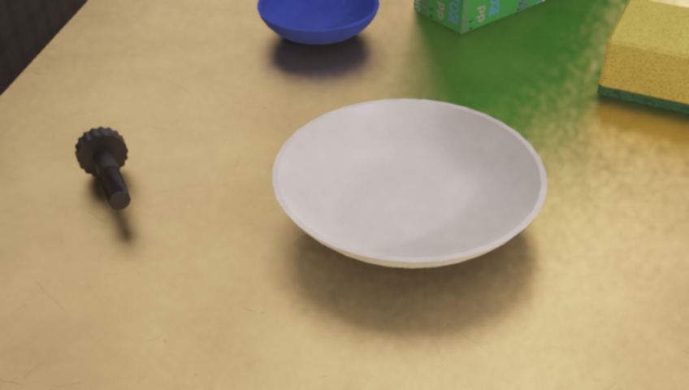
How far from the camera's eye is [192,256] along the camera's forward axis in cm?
42.6

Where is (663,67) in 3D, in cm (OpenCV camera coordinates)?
(19.9, -7.9, 51.6)

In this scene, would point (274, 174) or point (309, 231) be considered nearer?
point (309, 231)

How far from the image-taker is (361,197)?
0.457 m

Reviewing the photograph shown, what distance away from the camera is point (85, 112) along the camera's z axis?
1.765 feet

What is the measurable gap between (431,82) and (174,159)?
183 millimetres

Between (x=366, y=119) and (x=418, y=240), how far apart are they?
0.307ft

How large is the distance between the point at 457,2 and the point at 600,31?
111mm

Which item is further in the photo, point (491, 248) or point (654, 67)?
point (654, 67)

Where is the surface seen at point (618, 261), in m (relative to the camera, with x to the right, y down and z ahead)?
(0.139, 0.034, 0.419)

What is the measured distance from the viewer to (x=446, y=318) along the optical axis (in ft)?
1.277

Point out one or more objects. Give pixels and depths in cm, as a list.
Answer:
- bolt (105, 162): 45.8 cm

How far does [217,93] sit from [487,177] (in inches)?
7.82

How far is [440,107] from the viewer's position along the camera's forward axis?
19.08 inches

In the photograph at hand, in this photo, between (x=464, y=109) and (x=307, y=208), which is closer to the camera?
(x=307, y=208)

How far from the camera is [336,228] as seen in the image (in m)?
0.433

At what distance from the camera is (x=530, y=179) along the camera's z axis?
0.436 meters

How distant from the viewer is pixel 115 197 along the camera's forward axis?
437 millimetres
